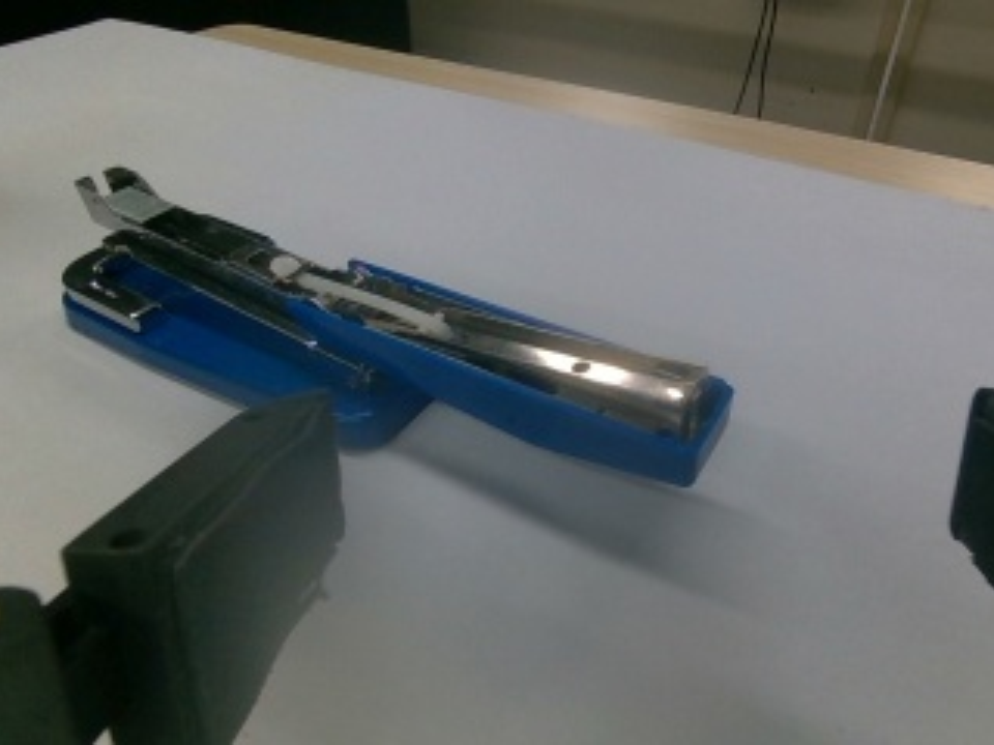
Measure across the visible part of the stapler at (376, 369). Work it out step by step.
Actual size ≈ 4.7 cm
Endpoints: (349, 448), (409, 278)
Size in pixels = √((409 − 349)² + (448 − 278)²) = 180 px
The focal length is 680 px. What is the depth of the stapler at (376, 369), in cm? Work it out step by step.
Depth = focal length × actual size / size in pixels = 680 × 4.7 / 180 = 17.8 cm
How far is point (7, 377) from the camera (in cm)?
19.9
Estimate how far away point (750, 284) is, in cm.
23.6
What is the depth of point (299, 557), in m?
0.077
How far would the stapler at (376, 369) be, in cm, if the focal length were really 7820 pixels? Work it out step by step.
Depth = focal length × actual size / size in pixels = 7820 × 4.7 / 180 = 204.2 cm
